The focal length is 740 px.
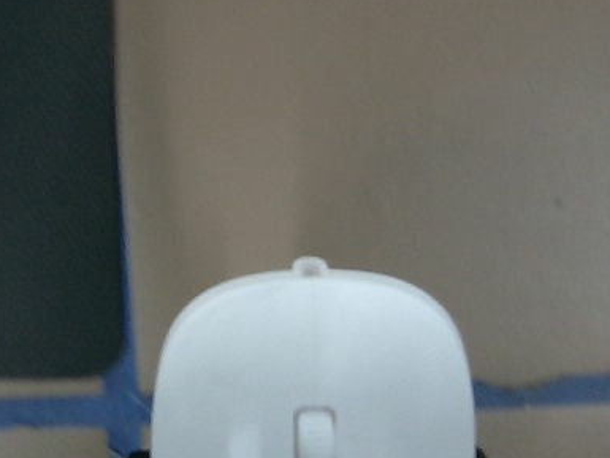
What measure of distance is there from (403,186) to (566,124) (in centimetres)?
4.5

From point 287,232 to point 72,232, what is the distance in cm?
5.6

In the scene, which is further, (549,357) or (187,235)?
(549,357)

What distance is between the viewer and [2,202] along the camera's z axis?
181mm

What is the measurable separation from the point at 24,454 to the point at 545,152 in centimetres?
16.4

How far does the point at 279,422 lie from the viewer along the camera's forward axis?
13.3 centimetres

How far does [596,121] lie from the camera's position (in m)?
0.196

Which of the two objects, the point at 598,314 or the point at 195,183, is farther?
the point at 598,314

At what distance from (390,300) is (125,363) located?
0.310ft

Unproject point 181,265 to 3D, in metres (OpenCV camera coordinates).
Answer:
(-0.033, 0.010, 0.193)

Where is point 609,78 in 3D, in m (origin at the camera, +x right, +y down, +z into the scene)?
(0.077, -0.038, 0.193)

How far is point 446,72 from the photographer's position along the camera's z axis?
0.614ft

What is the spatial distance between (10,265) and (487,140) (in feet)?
0.419

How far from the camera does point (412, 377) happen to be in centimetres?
13.4

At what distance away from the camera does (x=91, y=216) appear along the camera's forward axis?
0.186 metres

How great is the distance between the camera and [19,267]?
18.7 cm

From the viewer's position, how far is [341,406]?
0.435ft

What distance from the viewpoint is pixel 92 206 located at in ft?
0.607

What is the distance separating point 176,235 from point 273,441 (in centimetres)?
7.3

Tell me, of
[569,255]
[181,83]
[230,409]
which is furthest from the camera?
[569,255]

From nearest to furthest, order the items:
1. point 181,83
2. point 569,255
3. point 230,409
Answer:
point 230,409 < point 181,83 < point 569,255

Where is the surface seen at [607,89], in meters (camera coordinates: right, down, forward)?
(0.077, -0.036, 0.194)

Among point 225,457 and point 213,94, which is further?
point 213,94
